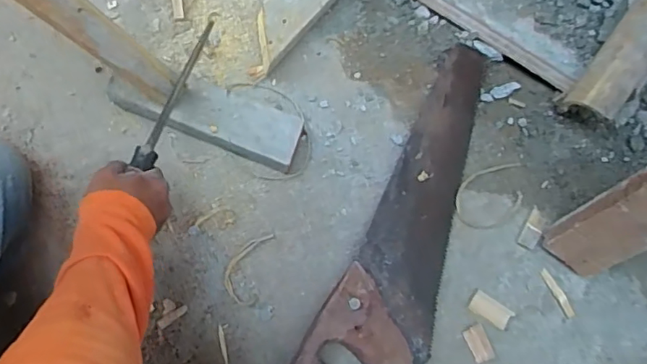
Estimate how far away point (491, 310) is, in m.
0.597
